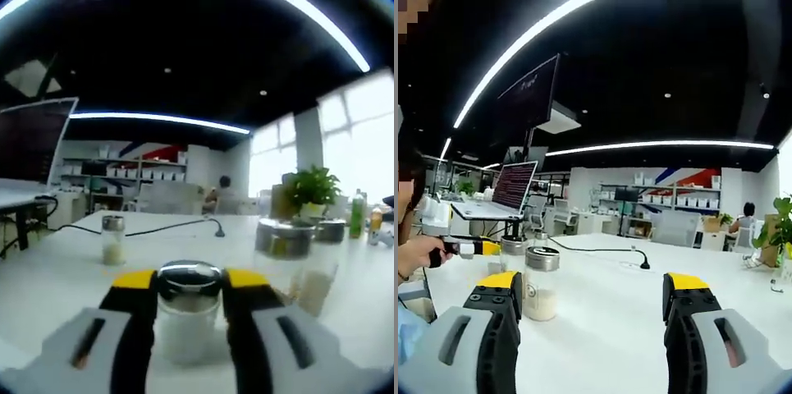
What distance is the seasoning bottle located at <188, 316> from the camera at? I need it in m. A rough figure will do.
Answer:
0.1
depth of the spot at pixel <127, 192>
I need it in m. A rough figure will do.
Answer:
3.3
the depth at the spot at pixel <242, 236>? I need it in m. A rough figure will do.
Answer:
0.6
